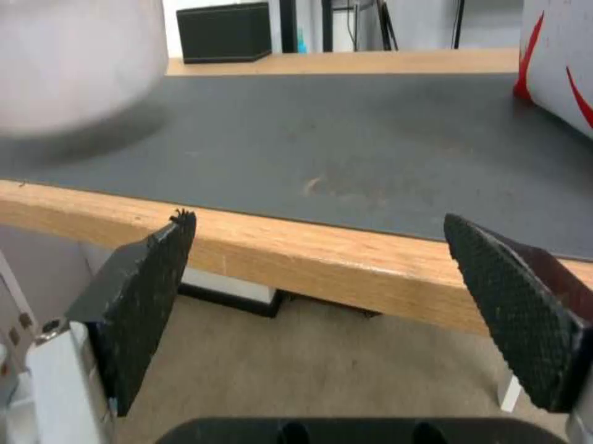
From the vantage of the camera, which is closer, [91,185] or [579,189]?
[579,189]

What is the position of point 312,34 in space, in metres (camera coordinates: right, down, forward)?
(0.067, -0.603, 1.311)

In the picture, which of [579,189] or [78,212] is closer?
[579,189]

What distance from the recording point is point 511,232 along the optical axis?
0.179 m

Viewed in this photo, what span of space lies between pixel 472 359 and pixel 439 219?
104.6 centimetres

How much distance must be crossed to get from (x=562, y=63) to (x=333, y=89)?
27.7cm

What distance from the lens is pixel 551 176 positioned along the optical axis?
0.221 meters

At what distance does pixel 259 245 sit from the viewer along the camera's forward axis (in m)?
0.194

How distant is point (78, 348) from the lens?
2.60 inches

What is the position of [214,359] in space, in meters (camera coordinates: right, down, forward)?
(-0.303, 0.386, 1.101)

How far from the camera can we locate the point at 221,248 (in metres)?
0.204

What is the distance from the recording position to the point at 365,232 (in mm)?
193

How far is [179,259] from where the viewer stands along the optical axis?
0.111 meters

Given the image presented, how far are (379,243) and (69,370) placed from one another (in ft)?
0.518

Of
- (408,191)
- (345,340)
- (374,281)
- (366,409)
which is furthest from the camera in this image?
(345,340)

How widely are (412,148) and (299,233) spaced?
0.142 m

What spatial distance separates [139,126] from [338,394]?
2.799ft

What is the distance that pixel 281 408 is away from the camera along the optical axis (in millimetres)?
955

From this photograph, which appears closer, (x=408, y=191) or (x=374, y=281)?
(x=374, y=281)

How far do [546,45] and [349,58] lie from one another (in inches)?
17.27

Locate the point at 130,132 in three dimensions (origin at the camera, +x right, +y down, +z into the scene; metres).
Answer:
(-0.212, -0.083, 0.383)

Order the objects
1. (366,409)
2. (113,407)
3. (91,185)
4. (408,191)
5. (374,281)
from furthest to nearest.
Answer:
(366,409) → (91,185) → (408,191) → (374,281) → (113,407)

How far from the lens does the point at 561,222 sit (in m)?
0.182
